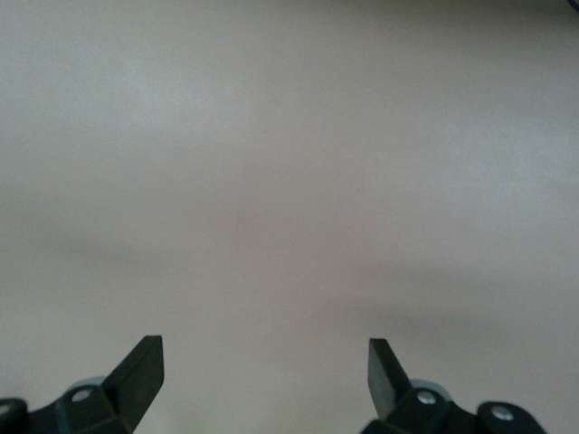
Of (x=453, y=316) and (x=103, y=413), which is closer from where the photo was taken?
(x=103, y=413)

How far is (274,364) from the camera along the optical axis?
59.0 centimetres

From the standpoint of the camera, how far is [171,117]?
0.54 m

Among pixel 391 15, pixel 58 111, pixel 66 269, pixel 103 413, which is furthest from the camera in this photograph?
pixel 66 269

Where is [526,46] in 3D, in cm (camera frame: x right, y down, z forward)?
(34.2, -25.1, 50.6)

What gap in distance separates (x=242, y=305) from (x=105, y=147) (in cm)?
33.4

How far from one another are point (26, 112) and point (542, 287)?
864mm

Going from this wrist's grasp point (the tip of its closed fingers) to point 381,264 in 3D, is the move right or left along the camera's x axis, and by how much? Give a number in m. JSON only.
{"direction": "right", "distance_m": 0.154}

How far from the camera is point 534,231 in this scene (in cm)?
54.2

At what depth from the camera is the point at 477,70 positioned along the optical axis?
0.51m

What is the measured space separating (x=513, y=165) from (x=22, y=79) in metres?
0.77

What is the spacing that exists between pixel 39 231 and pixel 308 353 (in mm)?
491

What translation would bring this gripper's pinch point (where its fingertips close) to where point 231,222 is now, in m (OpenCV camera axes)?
(-0.086, -0.053, 0.396)

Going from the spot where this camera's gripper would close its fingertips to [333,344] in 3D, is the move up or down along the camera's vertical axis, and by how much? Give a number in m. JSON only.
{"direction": "down", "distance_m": 0.149}

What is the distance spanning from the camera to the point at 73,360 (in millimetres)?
604

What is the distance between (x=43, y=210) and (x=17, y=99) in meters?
0.18

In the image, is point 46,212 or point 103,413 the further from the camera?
point 46,212

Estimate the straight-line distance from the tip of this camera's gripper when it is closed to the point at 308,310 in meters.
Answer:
0.42

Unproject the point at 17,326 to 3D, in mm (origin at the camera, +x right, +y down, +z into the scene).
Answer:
(-474, 188, 599)

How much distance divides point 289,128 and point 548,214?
42.2 centimetres

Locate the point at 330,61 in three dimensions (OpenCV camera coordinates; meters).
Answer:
(0.058, -0.235, 0.519)

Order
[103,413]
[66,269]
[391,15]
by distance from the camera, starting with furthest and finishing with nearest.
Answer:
1. [66,269]
2. [391,15]
3. [103,413]

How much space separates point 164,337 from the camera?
59.2 cm

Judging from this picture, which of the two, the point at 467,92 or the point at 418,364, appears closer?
the point at 467,92

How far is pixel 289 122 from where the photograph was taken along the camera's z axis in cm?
53.4

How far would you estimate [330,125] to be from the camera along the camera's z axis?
53.3cm

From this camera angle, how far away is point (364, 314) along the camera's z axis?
1.874 ft
